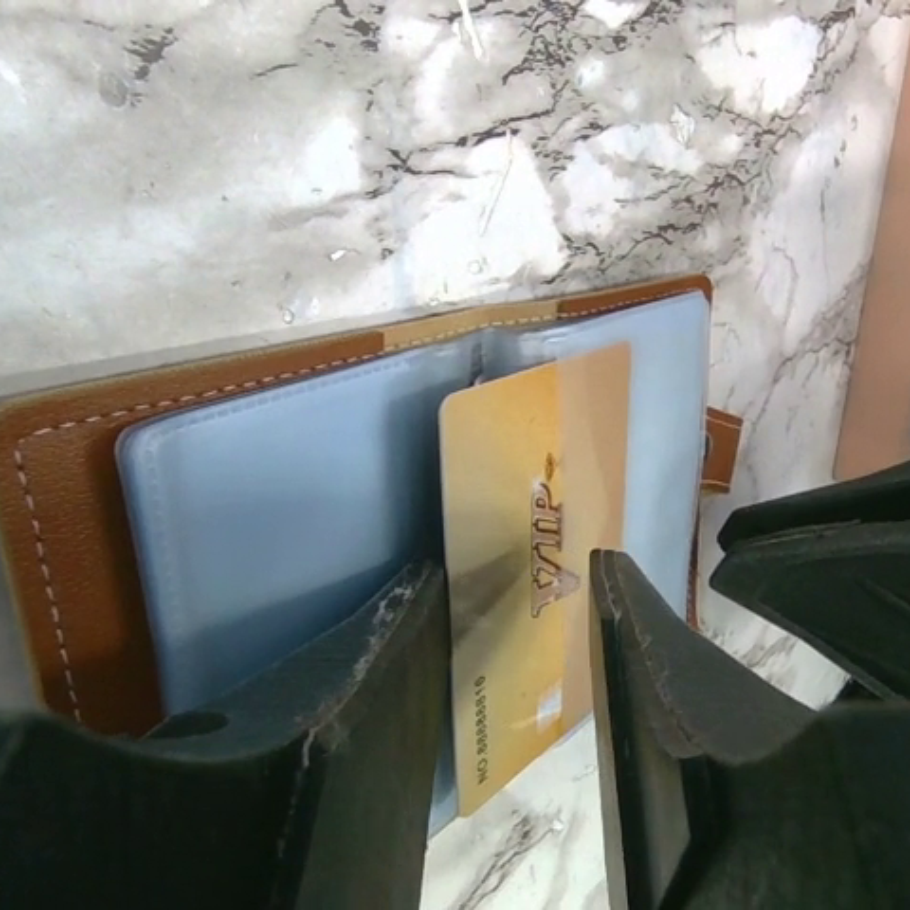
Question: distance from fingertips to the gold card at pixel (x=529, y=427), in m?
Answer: approx. 0.026 m

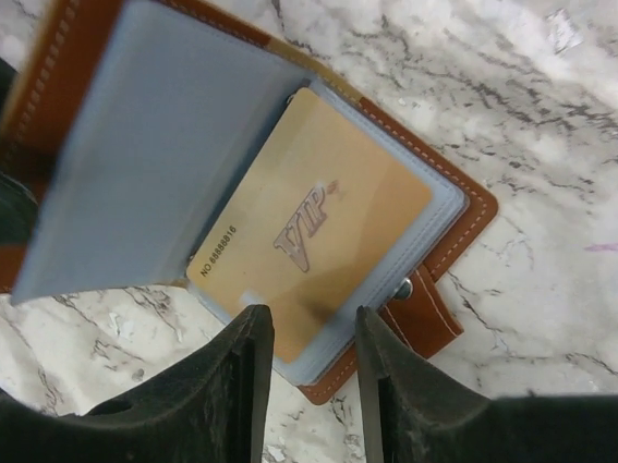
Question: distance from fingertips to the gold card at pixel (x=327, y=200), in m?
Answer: approx. 0.038 m

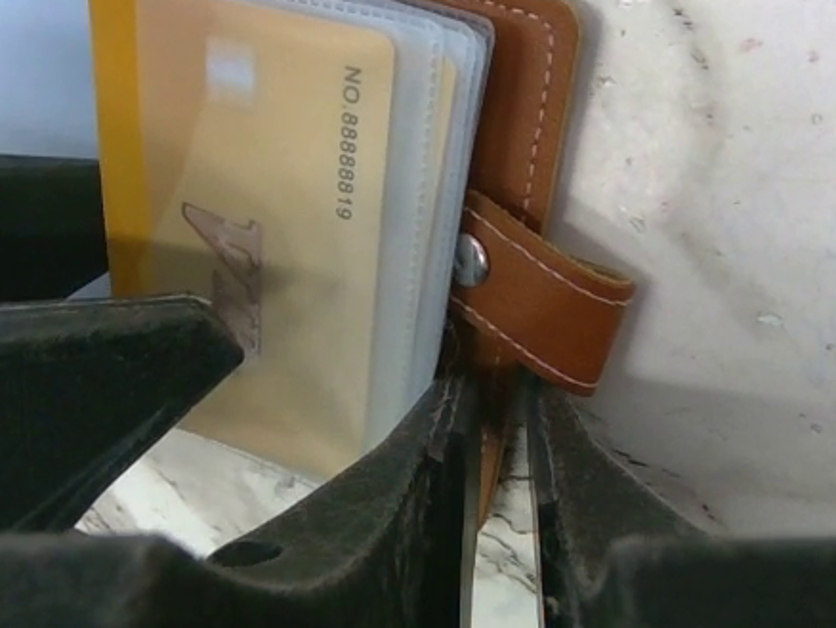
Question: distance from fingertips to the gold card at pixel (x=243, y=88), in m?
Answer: approx. 0.067 m

